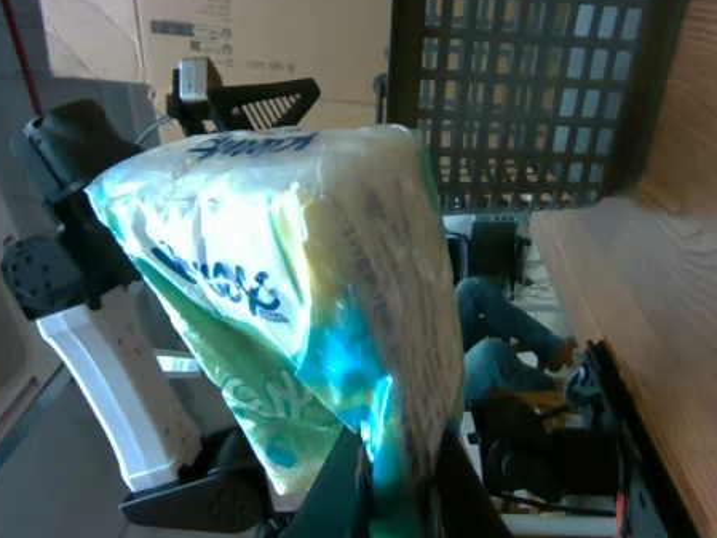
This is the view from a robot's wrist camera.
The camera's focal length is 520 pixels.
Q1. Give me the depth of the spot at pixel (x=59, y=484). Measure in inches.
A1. 160.6 inches from the camera.

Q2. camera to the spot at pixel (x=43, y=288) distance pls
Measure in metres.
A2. About 0.465 metres from the camera.

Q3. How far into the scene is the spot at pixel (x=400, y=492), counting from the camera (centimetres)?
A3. The depth is 7.8 centimetres.

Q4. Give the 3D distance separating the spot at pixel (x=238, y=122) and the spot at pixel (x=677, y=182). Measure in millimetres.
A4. Just about 385 millimetres.

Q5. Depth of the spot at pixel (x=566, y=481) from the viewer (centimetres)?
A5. Depth: 48.6 centimetres.

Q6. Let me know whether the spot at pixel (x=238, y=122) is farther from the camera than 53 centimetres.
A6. nope

